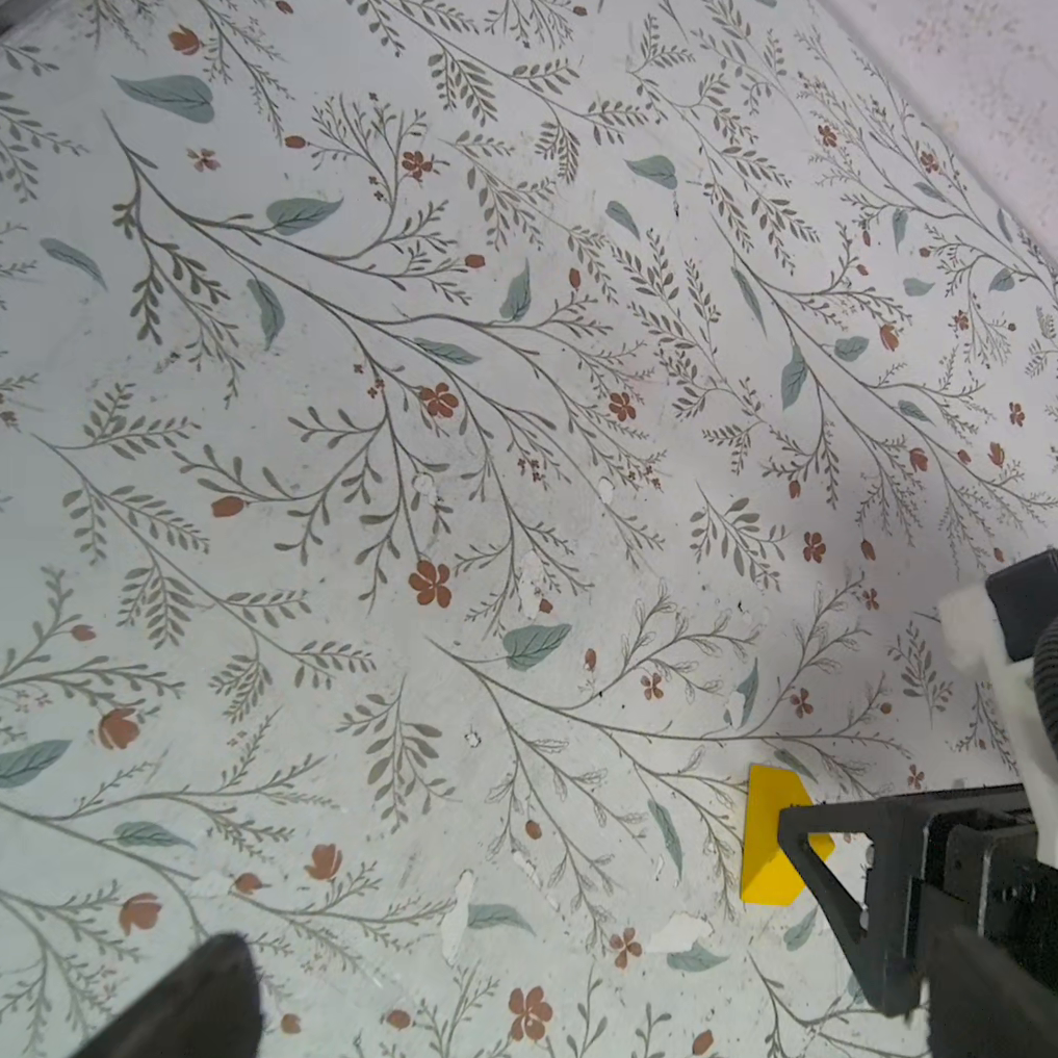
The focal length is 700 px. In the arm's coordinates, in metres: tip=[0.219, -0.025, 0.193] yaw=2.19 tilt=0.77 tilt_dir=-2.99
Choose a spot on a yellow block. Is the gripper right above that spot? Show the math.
Yellow block: pixel (774, 885)
Where the gripper would land: (392, 819)
Gap right in the picture ≈ 0.175 m
Gap up in the picture ≈ -0.039 m
Picture right, in the arm's axes = (cos(yaw), sin(yaw)) = (cos(2.19), sin(2.19)) = (-0.580, 0.814)
Picture up, in the arm's axes = (-sin(yaw), cos(yaw)) = (-0.814, -0.580)
Move = gap right × picture right + gap up × picture up = 0.175 × (-0.580, 0.814) + (-0.039) × (-0.814, -0.580) = (-0.070, 0.165) m
Goal = tip + move = (0.219, -0.025) + (-0.070, 0.165) = (0.149, 0.140) m
Distance to move = √((-0.070)² + 0.165²) = 0.179 m
Lined up (within 0.02 m)? 0.179 ≥ 0.02, so no
